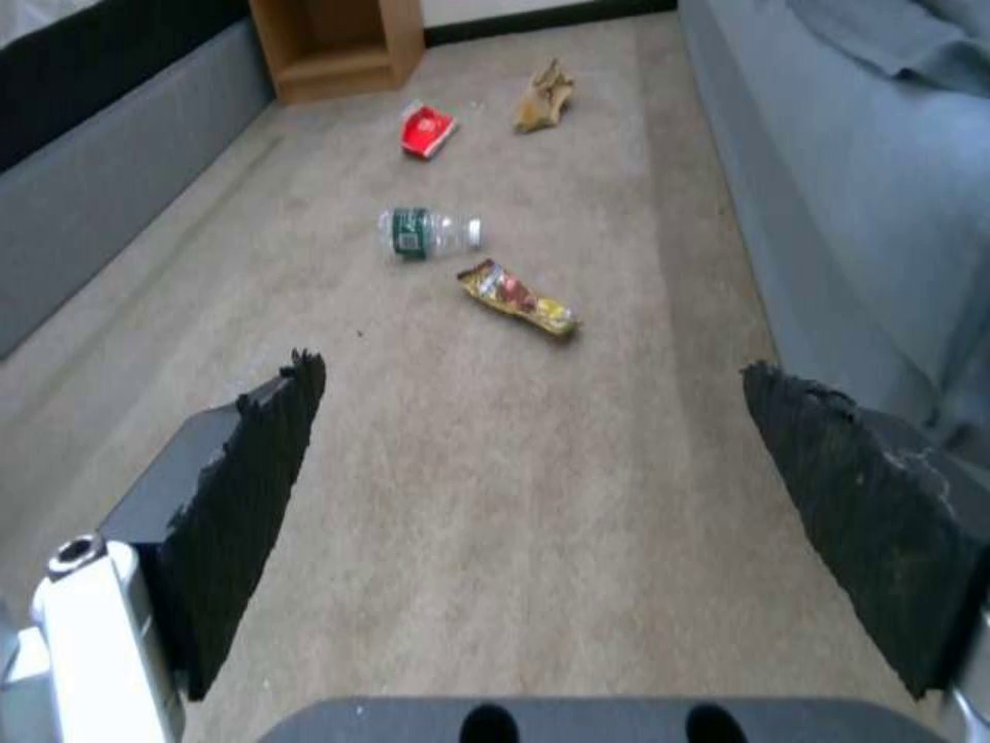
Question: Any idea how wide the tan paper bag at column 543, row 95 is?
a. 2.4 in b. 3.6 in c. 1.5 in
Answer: b.

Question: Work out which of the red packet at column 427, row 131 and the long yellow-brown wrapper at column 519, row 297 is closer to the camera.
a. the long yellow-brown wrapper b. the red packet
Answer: a.

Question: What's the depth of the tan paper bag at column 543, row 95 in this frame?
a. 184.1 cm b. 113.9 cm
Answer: b.

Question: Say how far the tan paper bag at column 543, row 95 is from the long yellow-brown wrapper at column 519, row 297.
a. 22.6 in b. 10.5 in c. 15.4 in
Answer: a.

